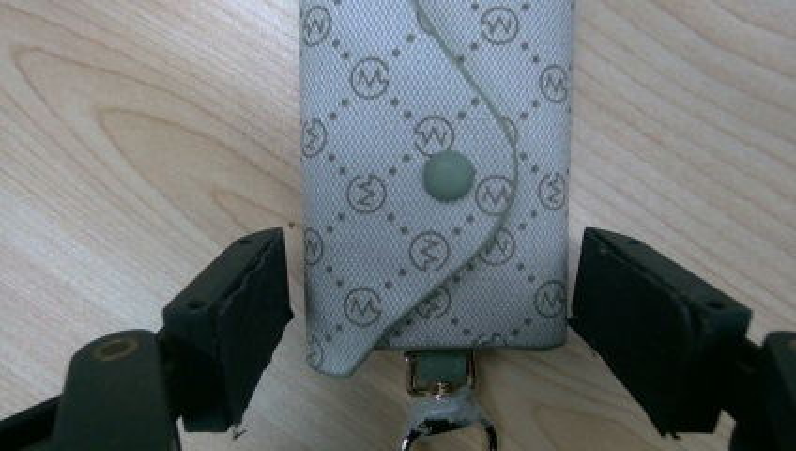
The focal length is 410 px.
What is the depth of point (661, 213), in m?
0.111
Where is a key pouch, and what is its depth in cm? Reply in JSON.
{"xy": [436, 177], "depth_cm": 8.8}
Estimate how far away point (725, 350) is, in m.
0.059
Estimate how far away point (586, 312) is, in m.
0.085
